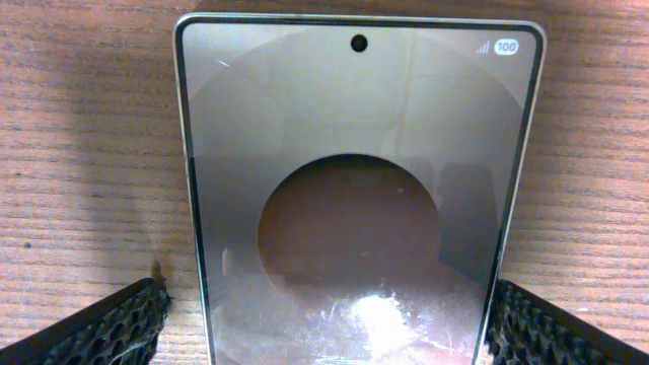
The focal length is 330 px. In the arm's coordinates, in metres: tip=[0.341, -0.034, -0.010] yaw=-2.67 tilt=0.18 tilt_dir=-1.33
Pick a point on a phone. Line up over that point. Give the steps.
Phone: pixel (355, 183)
Going straight down, the gripper lands at: (323, 299)
Error right in the picture ≈ 0.007 m
Error up in the picture ≈ 0.038 m
Picture right, in the arm's axes = (cos(yaw), sin(yaw)) = (cos(-2.67), sin(-2.67)) = (-0.891, -0.454)
Picture up, in the arm's axes = (-sin(yaw), cos(yaw)) = (0.454, -0.891)
Move = error right · picture right + error up · picture up = 0.007 · (-0.891, -0.454) + 0.038 · (0.454, -0.891) = (0.011, -0.037) m
Goal = tip + move = (0.341, -0.034) + (0.011, -0.037) = (0.352, -0.071) m
Length of the move = √(0.011² + (-0.037)²) = 0.039 m
Lined up before the move (within 0.02 m)? 0.039 ≥ 0.02, so no
